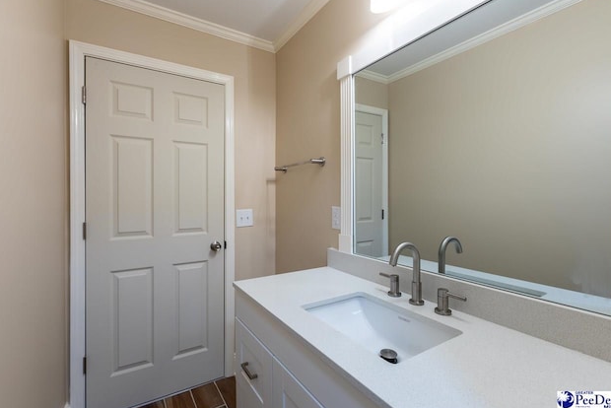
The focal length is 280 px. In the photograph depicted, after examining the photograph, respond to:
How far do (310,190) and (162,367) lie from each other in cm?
142

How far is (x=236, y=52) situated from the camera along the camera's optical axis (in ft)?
6.40

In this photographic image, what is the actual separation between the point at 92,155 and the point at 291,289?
4.37ft

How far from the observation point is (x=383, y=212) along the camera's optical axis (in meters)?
1.33

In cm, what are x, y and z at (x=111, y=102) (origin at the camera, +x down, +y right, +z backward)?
(-58, -110, -156)

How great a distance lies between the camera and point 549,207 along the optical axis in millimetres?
809

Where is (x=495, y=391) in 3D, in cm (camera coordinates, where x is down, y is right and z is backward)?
(37, 37, -55)

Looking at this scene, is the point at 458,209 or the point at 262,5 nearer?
the point at 458,209

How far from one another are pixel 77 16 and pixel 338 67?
1.44 m

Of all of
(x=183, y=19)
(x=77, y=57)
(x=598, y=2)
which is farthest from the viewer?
(x=183, y=19)

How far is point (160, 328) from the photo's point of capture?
1707mm

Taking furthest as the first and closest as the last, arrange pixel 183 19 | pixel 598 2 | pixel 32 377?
pixel 183 19, pixel 32 377, pixel 598 2

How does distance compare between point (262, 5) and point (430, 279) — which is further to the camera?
point (262, 5)

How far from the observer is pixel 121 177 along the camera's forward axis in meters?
1.59

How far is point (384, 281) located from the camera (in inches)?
47.7

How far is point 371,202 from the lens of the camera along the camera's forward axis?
1.38 metres

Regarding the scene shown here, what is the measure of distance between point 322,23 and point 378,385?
1.74 metres

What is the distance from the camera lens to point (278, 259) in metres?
2.08

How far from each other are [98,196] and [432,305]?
68.6 inches

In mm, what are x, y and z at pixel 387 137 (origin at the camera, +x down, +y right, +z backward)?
(-316, 389, -1315)

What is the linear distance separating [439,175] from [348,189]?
441 mm

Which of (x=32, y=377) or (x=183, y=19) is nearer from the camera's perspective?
(x=32, y=377)

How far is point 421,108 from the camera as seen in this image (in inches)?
46.2
